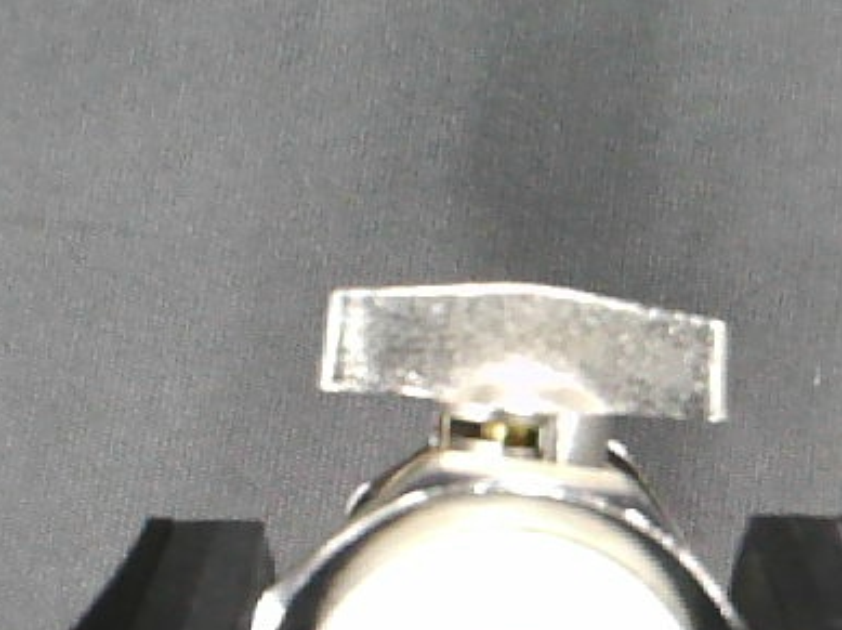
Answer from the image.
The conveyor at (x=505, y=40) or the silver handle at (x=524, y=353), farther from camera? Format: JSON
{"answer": "conveyor"}
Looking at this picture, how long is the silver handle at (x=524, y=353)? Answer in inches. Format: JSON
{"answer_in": 1.8}
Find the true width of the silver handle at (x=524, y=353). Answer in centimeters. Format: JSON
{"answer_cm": 1.4}
